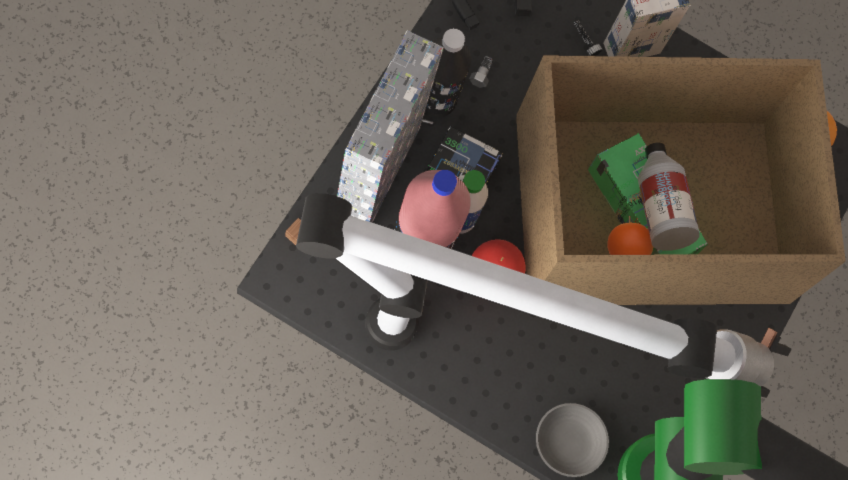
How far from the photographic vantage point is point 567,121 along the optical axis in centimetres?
229.3

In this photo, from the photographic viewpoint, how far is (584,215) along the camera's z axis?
2251 millimetres

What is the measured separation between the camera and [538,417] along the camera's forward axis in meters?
2.152

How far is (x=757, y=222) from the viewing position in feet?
7.478

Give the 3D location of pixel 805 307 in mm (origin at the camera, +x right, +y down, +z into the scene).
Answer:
(768, 136, 3018)

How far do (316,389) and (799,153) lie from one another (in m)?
1.088

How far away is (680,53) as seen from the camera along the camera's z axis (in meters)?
2.355

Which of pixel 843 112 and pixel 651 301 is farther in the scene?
pixel 843 112

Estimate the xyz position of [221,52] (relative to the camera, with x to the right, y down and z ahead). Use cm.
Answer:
(-41.1, -38.1, 304.1)

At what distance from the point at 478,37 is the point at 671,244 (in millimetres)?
457

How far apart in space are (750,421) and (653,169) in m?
0.510

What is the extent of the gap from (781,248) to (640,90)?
0.327 meters

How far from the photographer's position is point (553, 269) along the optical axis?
2.025 metres

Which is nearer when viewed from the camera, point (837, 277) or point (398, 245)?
point (398, 245)

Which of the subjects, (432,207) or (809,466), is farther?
(432,207)

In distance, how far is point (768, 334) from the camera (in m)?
2.010

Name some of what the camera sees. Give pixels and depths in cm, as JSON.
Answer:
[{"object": "bowl", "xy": [572, 440], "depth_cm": 214.3}, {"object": "box", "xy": [644, 27], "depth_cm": 222.1}]

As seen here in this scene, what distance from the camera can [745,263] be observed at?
203.1 cm
